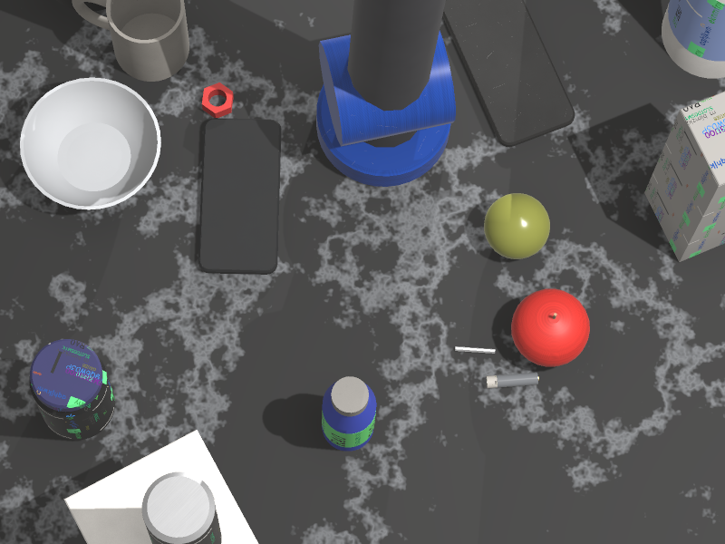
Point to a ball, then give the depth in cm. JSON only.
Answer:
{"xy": [517, 226], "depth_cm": 192.3}

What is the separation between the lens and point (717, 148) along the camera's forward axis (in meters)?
1.790

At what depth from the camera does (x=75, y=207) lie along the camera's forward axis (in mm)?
1936

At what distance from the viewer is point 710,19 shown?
1916mm

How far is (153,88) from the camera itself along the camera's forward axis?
2012 mm

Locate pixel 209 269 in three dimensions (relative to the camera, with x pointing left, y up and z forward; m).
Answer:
(0.131, 0.002, 1.955)

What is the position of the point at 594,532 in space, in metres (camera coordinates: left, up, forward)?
(-0.195, -0.218, 1.903)

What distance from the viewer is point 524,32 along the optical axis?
2026 mm

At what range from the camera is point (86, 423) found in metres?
1.866

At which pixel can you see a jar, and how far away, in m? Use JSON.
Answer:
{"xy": [72, 389], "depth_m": 1.817}

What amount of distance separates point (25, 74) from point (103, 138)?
0.308ft

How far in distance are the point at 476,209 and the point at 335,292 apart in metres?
0.144

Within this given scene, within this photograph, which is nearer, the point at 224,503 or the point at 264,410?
the point at 224,503

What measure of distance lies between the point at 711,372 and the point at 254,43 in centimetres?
49.7

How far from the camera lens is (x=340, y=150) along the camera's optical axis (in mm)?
1961

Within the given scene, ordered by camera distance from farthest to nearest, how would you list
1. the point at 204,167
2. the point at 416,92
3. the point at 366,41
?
the point at 204,167
the point at 416,92
the point at 366,41

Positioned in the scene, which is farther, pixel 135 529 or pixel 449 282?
pixel 449 282

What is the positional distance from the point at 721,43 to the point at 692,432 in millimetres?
335

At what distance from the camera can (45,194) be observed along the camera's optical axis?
1.939m
